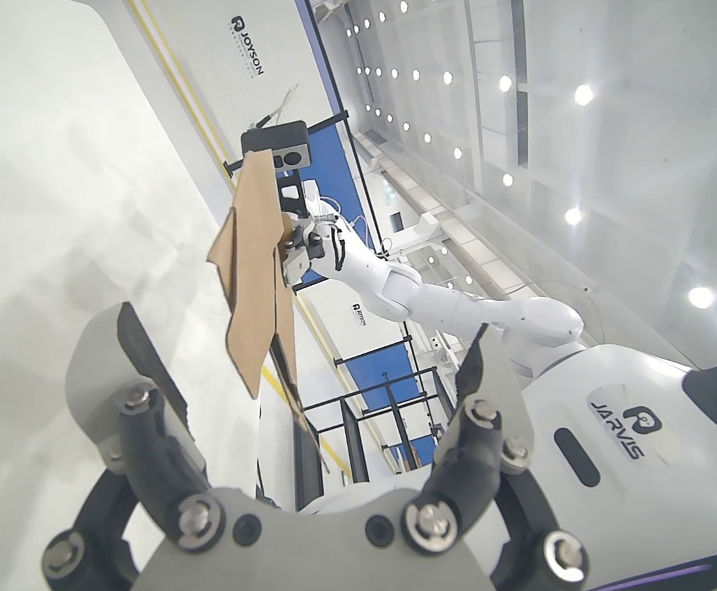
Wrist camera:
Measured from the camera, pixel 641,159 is 3286 mm away.
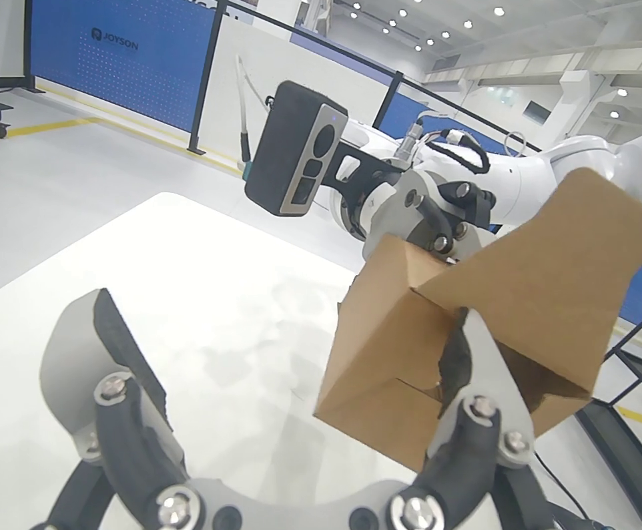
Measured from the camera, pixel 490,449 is 71 mm away.
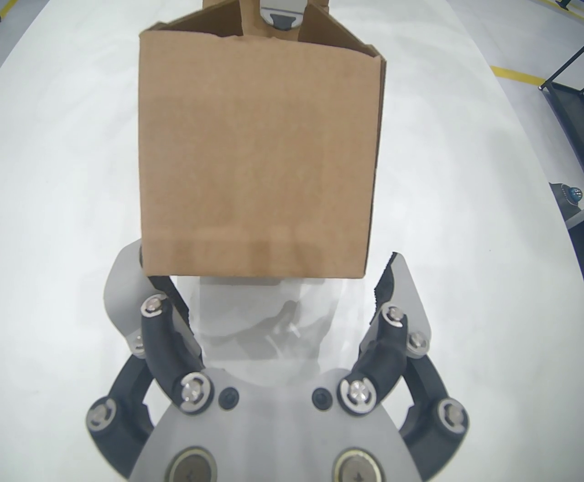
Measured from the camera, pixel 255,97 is 67 mm away.
